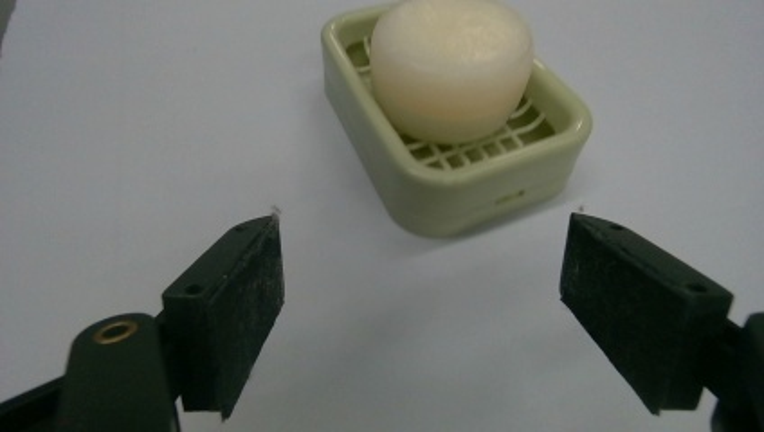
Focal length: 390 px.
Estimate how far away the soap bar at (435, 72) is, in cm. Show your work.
True size ≈ 6.2 cm
Endpoints: (372, 72), (530, 72)
Size in pixels = 530 - 372 = 158 px
Distance from the camera = focal length * true size / size in pixels = 390 * 6.2 / 158 = 15.3 cm
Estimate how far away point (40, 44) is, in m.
0.238
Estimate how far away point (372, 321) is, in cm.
13.9
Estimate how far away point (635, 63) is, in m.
0.223
